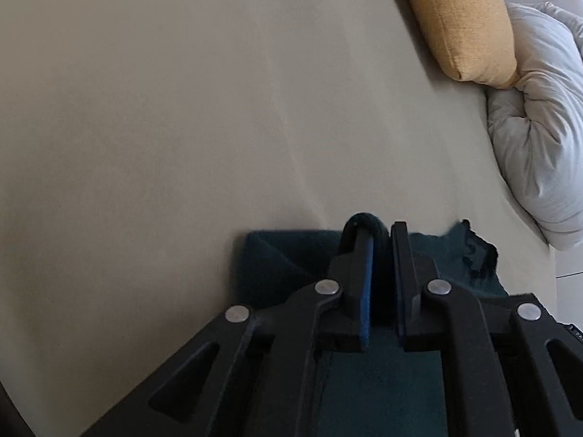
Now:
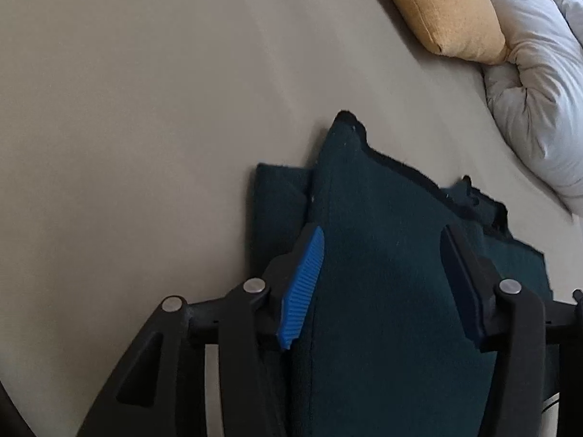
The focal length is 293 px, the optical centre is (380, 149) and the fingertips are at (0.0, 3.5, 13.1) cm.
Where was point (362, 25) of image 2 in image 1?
[379, 36]
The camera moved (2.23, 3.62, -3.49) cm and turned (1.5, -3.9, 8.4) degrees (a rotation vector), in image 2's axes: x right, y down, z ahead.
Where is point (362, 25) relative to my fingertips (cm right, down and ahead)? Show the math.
In image 1: (379, 36)
Lens distortion: small
Corrected for the turn = (379, 36) rotated by (-1.5, 3.9, -8.4) degrees = (383, 45)
Shift in x = 383 − 362 = 21 px
Pixels from centre = 383 − 380 = 3 px
Depth = (focal length × move right − pixels from centre × move ahead) / shift = (293 × 2.23 − 3 × (-3.49)) / 21 = (653.39 − (-10.47)) / 21 = 663.86 / 21 = 31.6 cm
Right of the camera ≈ -2.1 cm
Down from the camera ≈ -14.3 cm
From the fingertips = (right, down, depth) − fingertips = (-2.1, -14.3, 31.6) − (0.0, 3.5, 13.1) = (-2.1, -17.8, 18.5) cm
Would closing now pinch that exact spot? no
